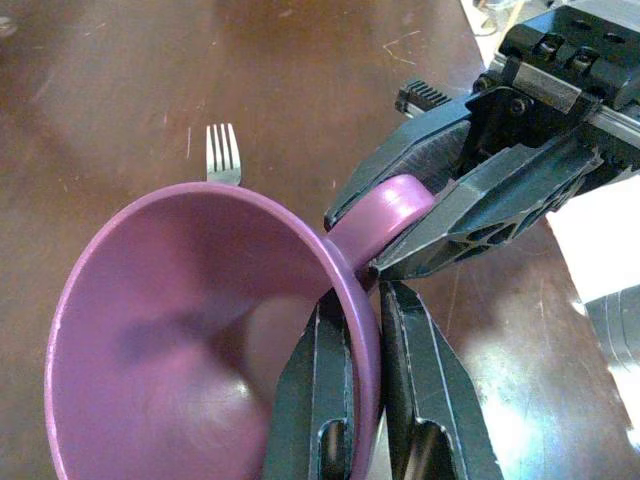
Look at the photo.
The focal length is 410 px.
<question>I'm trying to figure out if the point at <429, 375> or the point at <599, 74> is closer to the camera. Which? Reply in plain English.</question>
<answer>Of the two, the point at <429, 375> and the point at <599, 74>, the one nearest the camera is the point at <429, 375>.</answer>
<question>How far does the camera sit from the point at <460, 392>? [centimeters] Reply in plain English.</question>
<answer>The depth of the point at <460, 392> is 6.8 centimetres.</answer>
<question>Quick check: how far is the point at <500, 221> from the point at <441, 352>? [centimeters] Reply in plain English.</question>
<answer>A straight line from the point at <500, 221> to the point at <441, 352> would be 4.8 centimetres long.</answer>
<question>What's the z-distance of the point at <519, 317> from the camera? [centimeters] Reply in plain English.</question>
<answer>In camera coordinates, the point at <519, 317> has a depth of 22.6 centimetres.</answer>
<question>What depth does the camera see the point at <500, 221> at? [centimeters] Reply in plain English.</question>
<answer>The distance from the camera to the point at <500, 221> is 10.8 centimetres.</answer>
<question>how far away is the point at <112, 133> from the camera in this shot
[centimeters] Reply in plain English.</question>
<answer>Measured from the camera, the point at <112, 133> is 34.5 centimetres away.</answer>
